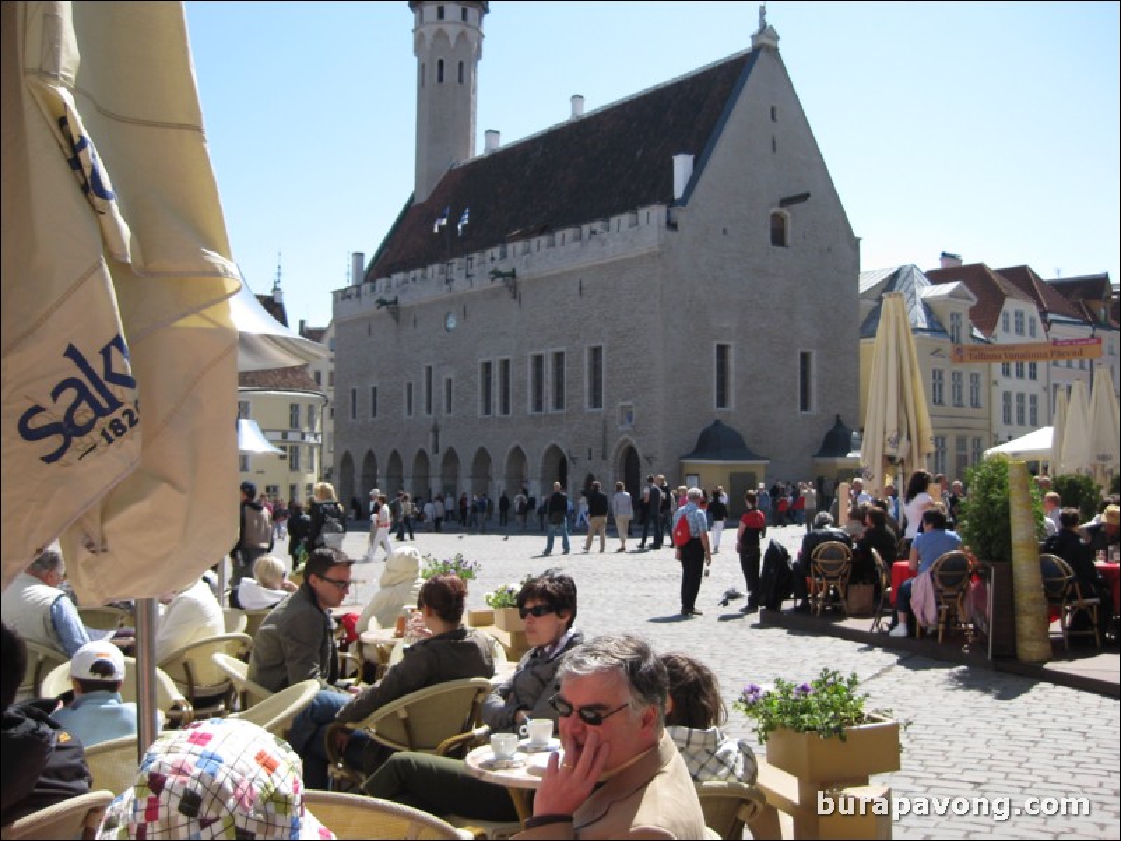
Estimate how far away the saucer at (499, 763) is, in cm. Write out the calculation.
Edge pixels: (479, 763), (524, 763)
Real size ≈ 15.2 cm
Size in pixels = 524 - 479 = 45 px
Focal length ≈ 1130 px
Depth = focal length * real size / size in pixels = 1130 * 15.2 / 45 = 381.7 cm
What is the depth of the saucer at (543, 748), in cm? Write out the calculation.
Edge pixels: (518, 746), (560, 744)
Real size ≈ 15.0 cm
Size in pixels = sqrt((560 - 518)^2 + (746 - 744)^2) = 42 px
Depth = focal length * real size / size in pixels = 1130 * 15.0 / 42 = 403.6 cm
